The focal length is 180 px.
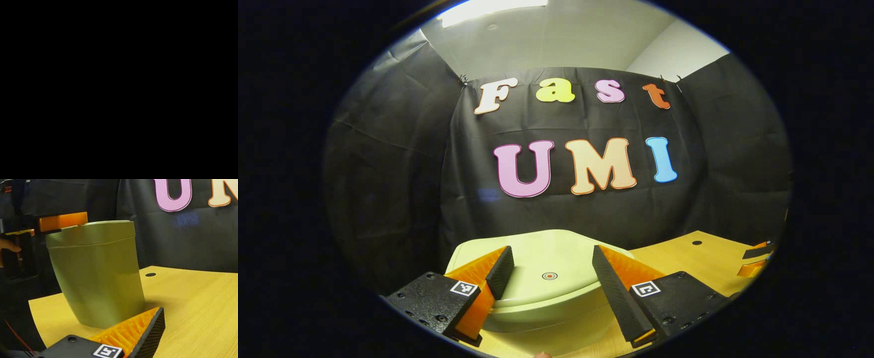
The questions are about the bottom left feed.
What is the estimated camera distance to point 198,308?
17.12 inches

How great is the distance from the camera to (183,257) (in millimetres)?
934

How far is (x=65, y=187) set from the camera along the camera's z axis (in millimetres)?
1089

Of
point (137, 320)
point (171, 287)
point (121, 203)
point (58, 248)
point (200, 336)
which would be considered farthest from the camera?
point (121, 203)

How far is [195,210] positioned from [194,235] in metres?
0.149

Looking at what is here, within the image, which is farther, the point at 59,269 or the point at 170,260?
the point at 170,260

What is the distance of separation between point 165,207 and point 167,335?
84.4 centimetres

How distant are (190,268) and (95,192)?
0.862 m

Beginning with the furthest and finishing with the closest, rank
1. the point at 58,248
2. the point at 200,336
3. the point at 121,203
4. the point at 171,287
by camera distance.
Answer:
the point at 121,203, the point at 171,287, the point at 58,248, the point at 200,336

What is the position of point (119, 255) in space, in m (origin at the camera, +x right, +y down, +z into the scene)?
(0.002, -0.034, 0.393)

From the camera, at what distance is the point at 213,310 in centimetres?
39.9

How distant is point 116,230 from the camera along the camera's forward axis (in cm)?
37.4

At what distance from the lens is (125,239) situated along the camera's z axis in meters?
0.409

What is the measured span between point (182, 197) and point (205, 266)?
451 mm

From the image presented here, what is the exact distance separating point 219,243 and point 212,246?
0.142 feet

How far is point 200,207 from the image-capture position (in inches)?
29.95

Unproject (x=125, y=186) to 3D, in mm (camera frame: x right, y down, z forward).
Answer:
(-4, -669, 1186)

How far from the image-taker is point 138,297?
48.2cm

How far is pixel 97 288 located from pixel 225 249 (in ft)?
2.164

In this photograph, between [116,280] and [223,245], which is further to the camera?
[223,245]

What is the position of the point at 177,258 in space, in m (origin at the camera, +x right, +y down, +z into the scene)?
(0.341, -0.066, 0.970)

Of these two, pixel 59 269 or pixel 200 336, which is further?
pixel 59 269

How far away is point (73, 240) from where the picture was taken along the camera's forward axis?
0.351 metres
